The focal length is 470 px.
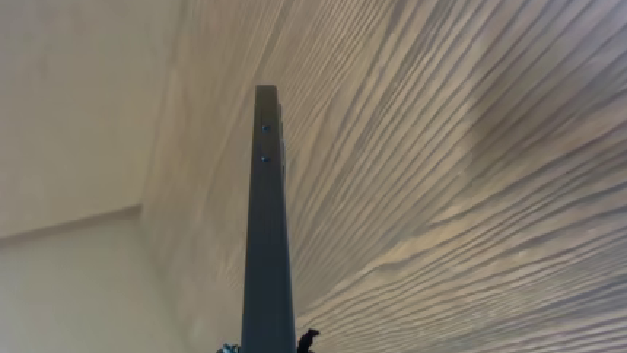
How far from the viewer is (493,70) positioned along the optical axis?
10.09 inches

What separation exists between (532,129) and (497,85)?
1.15 inches

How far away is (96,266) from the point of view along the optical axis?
954 millimetres

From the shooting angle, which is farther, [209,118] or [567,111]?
[209,118]

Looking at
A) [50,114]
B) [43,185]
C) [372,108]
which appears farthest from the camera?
[43,185]

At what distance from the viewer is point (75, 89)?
0.602 m

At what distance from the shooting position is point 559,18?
22.4cm

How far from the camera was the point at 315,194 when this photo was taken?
41.9cm

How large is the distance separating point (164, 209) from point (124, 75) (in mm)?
286

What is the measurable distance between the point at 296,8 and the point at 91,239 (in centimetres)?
79.7

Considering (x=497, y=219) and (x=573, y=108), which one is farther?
(x=497, y=219)

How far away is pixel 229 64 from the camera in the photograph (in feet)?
1.624

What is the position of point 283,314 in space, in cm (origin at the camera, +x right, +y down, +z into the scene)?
(-0.5, 2.4, 8.2)

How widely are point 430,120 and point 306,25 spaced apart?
13.8 cm

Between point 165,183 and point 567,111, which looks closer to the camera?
point 567,111

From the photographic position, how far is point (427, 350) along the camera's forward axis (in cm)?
34.6

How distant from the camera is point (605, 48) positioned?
0.212m

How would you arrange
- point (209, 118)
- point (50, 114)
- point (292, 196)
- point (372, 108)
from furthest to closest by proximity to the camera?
point (50, 114) → point (209, 118) → point (292, 196) → point (372, 108)

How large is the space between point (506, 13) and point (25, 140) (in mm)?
641

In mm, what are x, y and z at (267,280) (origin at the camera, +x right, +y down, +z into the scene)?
(-9, 20, 88)

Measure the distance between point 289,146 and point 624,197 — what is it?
274mm

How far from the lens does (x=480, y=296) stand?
11.65 inches

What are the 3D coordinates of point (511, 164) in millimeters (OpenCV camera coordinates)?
(104, -6, 259)
